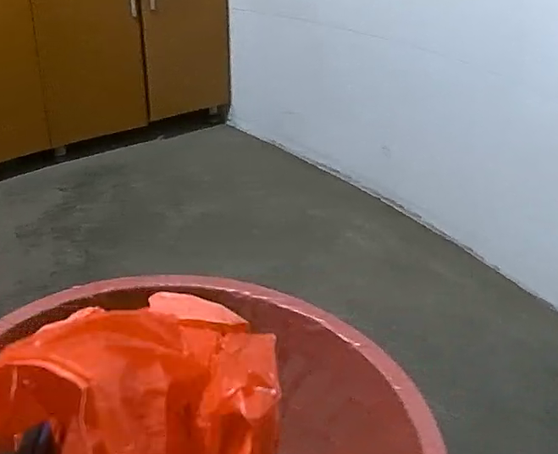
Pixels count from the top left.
What depth does the camera see the crumpled orange plastic bag at (x=139, y=415) at (feet)? Just the number. 0.3
Is the point at (x=232, y=410) out past 0.2 ft from the camera? yes
Is the round red plastic basin at (x=418, y=415) at less than 0.4 ft from the camera? no
Which is closer: the point at (x=126, y=390), the point at (x=143, y=137)? point at (x=126, y=390)
How much distance separates the camera from the point at (x=433, y=82) (feet)? Just the number. 4.3
